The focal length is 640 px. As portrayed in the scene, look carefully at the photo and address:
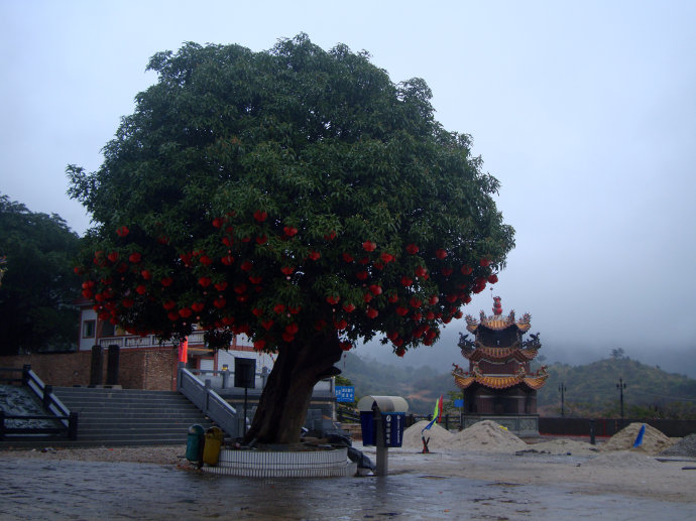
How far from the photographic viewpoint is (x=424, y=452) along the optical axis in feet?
80.1

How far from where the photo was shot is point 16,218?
149 ft

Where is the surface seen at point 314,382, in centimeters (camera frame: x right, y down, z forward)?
(-73, 265, 1396)

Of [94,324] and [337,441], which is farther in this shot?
[94,324]

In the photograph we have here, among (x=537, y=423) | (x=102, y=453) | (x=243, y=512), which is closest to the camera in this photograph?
(x=243, y=512)

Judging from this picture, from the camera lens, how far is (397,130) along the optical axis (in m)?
13.1

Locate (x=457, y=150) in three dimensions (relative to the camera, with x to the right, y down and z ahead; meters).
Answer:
(2.33, -2.35, 13.72)

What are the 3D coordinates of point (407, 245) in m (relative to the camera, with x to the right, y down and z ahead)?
(1.13, -0.29, 12.30)

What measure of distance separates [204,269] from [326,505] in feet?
15.3

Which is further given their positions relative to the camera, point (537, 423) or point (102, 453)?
point (537, 423)

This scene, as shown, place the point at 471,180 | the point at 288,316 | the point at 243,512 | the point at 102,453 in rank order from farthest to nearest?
the point at 102,453
the point at 471,180
the point at 288,316
the point at 243,512

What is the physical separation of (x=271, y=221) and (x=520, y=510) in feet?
20.9

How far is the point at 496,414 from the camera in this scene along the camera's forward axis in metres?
40.3

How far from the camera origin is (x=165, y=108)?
13469 mm

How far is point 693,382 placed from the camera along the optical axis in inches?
3041

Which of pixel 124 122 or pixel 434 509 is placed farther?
pixel 124 122

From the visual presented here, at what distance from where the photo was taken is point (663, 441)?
28.7 metres

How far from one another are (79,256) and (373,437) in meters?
7.13

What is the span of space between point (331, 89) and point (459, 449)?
2148 cm

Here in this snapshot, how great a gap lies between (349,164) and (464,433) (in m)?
23.6

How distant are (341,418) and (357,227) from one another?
101 ft

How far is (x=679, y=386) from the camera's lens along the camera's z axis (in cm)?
7712

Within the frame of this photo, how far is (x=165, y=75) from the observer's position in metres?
14.3
